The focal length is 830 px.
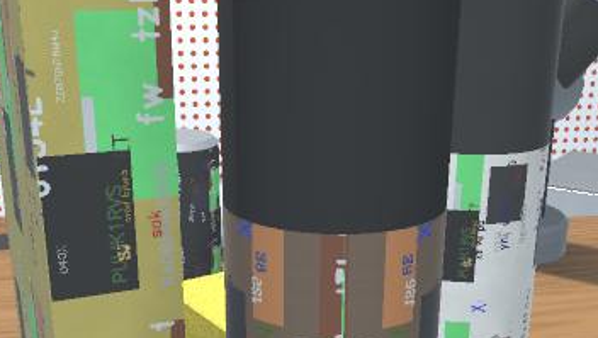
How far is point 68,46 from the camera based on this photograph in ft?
0.990

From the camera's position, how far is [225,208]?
317mm

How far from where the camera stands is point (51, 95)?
0.303 meters

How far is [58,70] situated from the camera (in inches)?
11.88

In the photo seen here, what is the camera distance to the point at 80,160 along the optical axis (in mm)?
312

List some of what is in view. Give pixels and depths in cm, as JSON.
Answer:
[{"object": "box", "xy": [92, 192], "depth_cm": 31.6}]
